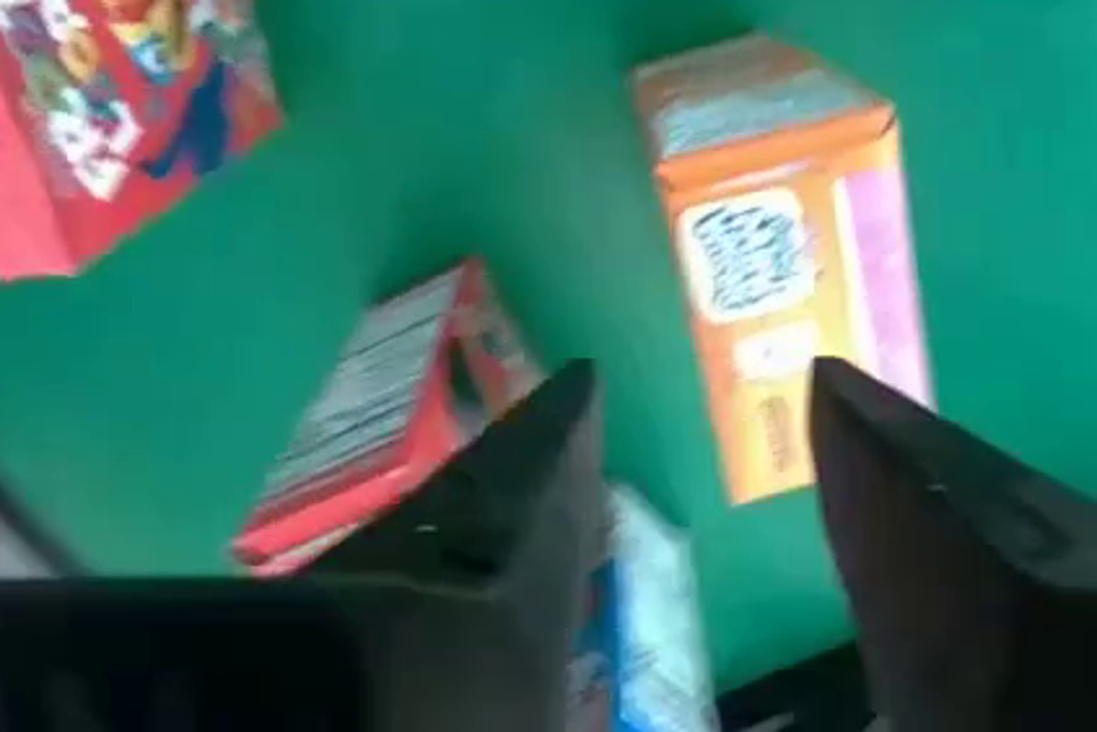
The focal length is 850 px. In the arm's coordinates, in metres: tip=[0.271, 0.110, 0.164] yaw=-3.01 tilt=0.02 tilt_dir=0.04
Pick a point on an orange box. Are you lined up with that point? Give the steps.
Orange box: pixel (771, 136)
Spot straight below the gripper: (711, 281)
Gap right in the picture ≈ 0.009 m
Gap up in the picture ≈ 0.026 m
Picture right, in the arm's axes = (cos(yaw), sin(yaw)) = (cos(-3.01), sin(-3.01)) = (-0.991, -0.131)
Picture up, in the arm's axes = (-sin(yaw), cos(yaw)) = (0.131, -0.991)
Move = gap right × picture right + gap up × picture up = 0.009 × (-0.991, -0.131) + 0.026 × (0.131, -0.991) = (-0.006, -0.027) m
Goal = tip + move = (0.271, 0.110) + (-0.006, -0.027) = (0.265, 0.083) m
Length of the move = √((-0.006)² + (-0.027)²) = 0.028 m
Lined up (within 0.02 m)? 0.028 ≥ 0.02, so no
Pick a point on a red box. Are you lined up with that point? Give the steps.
Red box: pixel (45, 86)
Spot straight below the gripper: (711, 281)
Gap right in the picture ≈ -0.115 m
Gap up in the picture ≈ 0.033 m
Picture right, in the arm's axes = (cos(yaw), sin(yaw)) = (cos(-3.01), sin(-3.01)) = (-0.991, -0.131)
Picture up, in the arm's axes = (-sin(yaw), cos(yaw)) = (0.131, -0.991)
Move = gap right × picture right + gap up × picture up = -0.115 × (-0.991, -0.131) + 0.033 × (0.131, -0.991) = (0.118, -0.018) m
Goal = tip + move = (0.271, 0.110) + (0.118, -0.018) = (0.389, 0.092) m
Length of the move = √(0.118² + (-0.018)²) = 0.119 m
Lined up (within 0.02 m)? 0.119 ≥ 0.02, so no
